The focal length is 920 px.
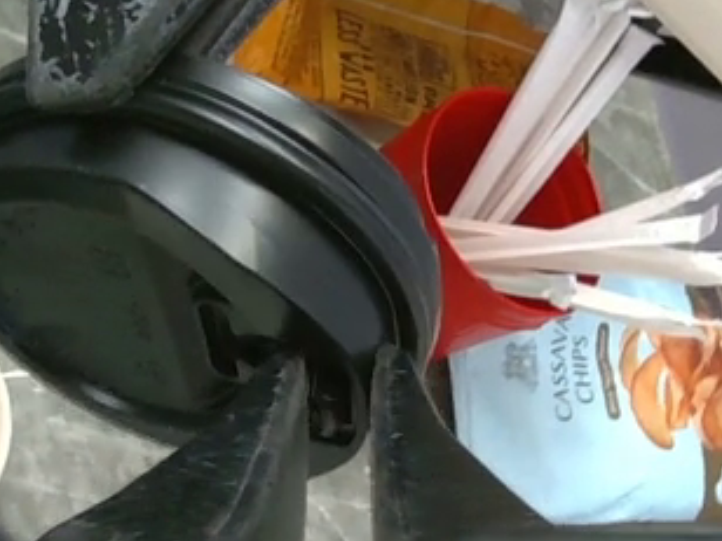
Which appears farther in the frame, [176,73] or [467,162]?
[467,162]

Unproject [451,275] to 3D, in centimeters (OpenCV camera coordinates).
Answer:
(3.8, 0.2, 38.7)

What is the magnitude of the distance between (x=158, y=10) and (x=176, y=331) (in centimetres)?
5.3

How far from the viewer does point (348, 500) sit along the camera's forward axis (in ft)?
1.596

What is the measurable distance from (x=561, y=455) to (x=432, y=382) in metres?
0.092

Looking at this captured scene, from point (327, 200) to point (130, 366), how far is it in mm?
56

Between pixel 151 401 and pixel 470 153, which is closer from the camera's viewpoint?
pixel 151 401

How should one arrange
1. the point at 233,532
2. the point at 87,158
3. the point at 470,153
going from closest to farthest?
the point at 233,532 < the point at 87,158 < the point at 470,153

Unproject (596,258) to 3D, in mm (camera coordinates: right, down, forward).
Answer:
(103, -5, 401)

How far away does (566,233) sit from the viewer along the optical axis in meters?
0.410

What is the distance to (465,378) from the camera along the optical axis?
53.2cm

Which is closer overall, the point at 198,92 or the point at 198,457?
the point at 198,457

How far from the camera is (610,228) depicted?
1.306 ft

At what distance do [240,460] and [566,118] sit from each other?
0.353 meters

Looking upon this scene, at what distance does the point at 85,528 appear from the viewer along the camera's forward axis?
0.263 ft

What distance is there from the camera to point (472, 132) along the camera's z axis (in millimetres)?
434

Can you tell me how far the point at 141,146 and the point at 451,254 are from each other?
0.863 feet

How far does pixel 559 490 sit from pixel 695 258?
21.4 cm

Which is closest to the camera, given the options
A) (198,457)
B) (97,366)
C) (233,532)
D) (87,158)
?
(233,532)

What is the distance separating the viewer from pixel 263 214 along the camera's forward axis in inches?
5.14

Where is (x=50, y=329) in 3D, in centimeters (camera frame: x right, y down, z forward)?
(-5.5, 1.0, 16.4)

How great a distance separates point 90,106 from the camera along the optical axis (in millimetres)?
126

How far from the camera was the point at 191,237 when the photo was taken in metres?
0.126
